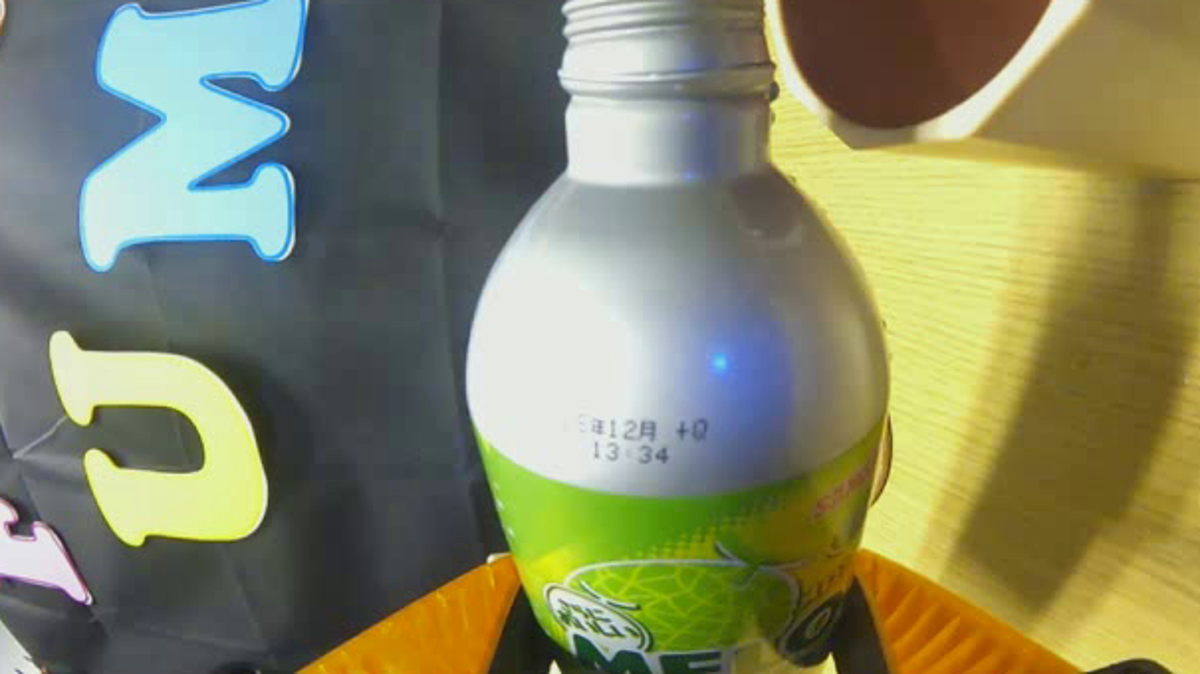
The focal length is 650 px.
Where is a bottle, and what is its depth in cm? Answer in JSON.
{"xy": [679, 339], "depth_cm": 7.5}
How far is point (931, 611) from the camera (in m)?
0.106
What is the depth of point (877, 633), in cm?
10.0
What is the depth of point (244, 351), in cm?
59.1
